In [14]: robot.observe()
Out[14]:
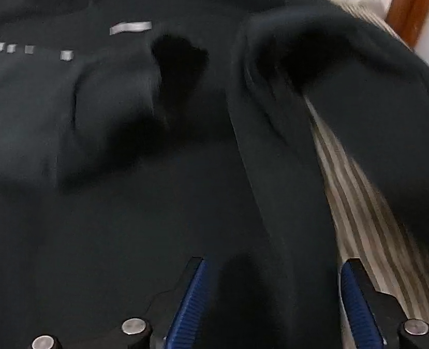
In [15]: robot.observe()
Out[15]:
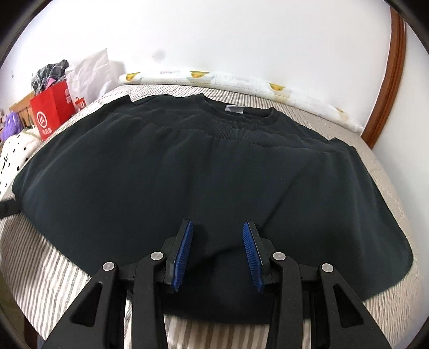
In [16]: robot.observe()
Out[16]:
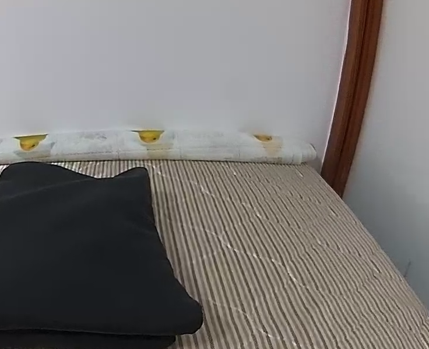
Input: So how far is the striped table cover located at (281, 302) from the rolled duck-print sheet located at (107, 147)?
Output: 46.8 centimetres
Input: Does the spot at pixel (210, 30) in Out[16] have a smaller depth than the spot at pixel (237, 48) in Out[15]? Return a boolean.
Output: false
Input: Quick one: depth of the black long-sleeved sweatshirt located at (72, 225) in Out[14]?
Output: 16.9 centimetres
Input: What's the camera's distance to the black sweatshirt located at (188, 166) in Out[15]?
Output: 16.8 centimetres
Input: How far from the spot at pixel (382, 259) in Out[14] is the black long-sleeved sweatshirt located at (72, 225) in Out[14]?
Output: 17.5 centimetres
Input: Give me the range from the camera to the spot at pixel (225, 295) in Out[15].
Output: 9.6 centimetres
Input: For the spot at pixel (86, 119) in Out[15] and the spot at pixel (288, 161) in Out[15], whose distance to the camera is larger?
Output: the spot at pixel (86, 119) in Out[15]
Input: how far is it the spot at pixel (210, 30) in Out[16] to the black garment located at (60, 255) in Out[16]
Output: 54.0 centimetres
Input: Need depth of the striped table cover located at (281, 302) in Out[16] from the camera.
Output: 41.6 centimetres
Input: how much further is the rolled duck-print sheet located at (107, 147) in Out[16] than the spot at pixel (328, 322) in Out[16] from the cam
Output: 31.7 centimetres
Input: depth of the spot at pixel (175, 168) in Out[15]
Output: 16.6 centimetres
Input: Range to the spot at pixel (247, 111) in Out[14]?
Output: 18.8 centimetres
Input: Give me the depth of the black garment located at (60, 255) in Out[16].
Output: 35.6 centimetres
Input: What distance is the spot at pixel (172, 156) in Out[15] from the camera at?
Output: 17.7 centimetres
